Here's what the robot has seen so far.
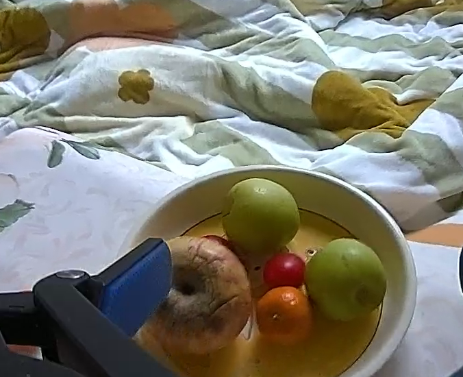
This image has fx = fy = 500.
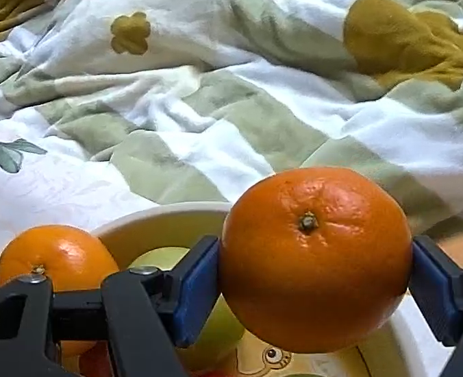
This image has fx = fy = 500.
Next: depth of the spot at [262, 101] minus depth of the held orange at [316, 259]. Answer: Depth difference is 45.7 centimeters.
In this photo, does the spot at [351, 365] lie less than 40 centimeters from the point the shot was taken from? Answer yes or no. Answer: Yes.
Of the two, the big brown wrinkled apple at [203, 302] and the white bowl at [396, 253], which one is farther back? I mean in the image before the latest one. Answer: The white bowl, I'd say.
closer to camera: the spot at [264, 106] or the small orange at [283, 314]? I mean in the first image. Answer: The small orange at [283, 314] is the nearer one.
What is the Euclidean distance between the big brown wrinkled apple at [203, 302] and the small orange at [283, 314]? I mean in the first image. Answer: About 5.1 centimeters, straight-line.
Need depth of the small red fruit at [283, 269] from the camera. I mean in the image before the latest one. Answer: It's 32.9 centimeters away.
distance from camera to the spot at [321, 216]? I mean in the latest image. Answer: 11.8 centimeters or so.
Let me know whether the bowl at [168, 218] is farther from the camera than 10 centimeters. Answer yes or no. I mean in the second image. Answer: Yes.
